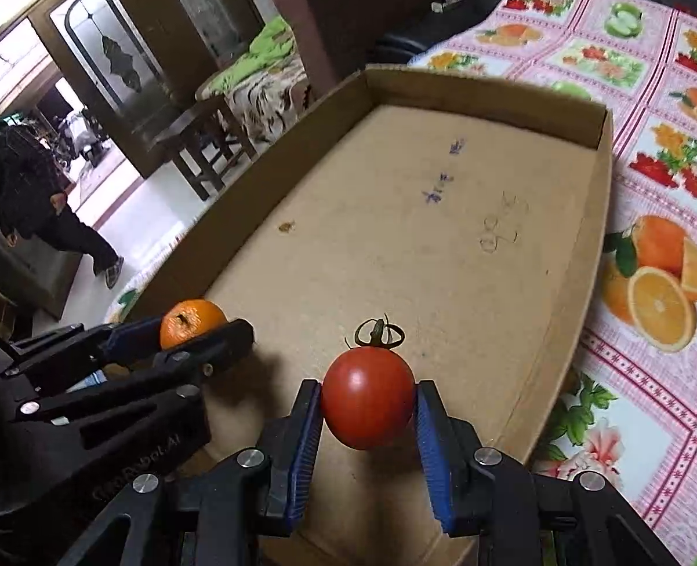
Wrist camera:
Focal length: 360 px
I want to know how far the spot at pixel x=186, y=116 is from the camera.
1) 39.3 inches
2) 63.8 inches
2
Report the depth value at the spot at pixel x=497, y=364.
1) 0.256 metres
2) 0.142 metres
2
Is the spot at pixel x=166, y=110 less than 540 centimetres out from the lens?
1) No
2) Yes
2
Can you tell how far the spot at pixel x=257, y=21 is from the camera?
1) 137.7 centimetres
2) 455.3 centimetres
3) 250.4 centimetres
3
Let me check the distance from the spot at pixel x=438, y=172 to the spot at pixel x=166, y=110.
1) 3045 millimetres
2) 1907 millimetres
1
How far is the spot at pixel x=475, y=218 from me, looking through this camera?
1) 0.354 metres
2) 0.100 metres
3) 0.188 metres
3
